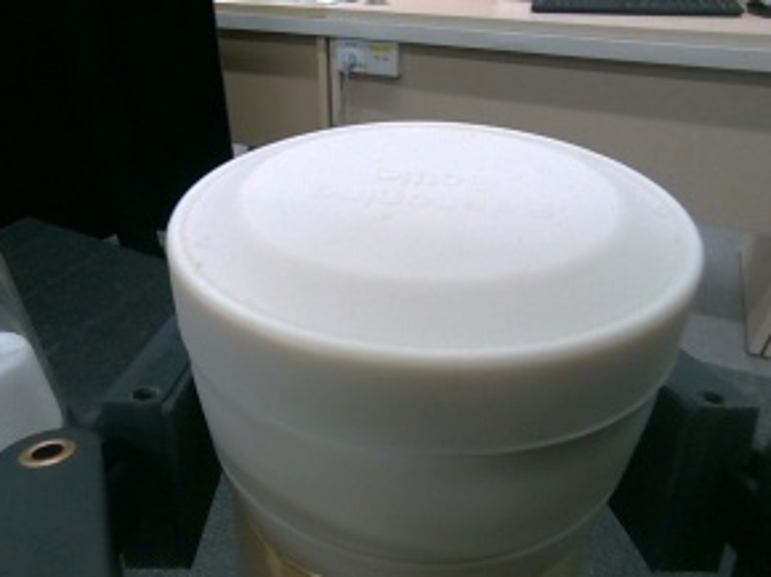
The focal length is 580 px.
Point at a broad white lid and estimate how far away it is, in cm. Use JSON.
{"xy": [437, 240], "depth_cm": 6.6}
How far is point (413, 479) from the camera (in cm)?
6.0
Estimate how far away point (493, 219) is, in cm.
7.0
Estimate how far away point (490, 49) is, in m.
1.260
